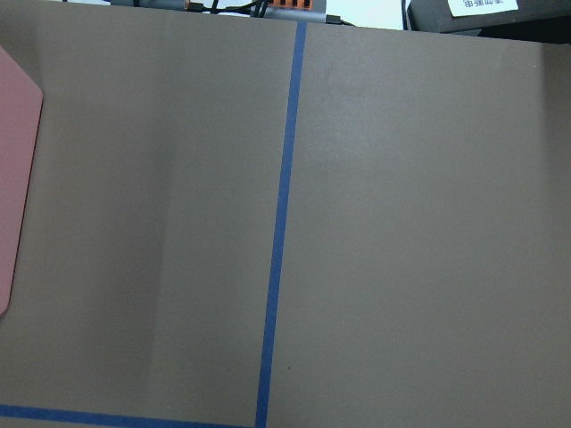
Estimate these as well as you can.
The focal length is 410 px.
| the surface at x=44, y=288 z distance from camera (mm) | 378 |
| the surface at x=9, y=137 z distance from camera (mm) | 355 |
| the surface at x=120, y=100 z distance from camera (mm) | 411 |
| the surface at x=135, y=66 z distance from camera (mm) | 418 |
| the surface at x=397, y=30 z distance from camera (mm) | 431 |
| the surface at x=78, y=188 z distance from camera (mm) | 395 |
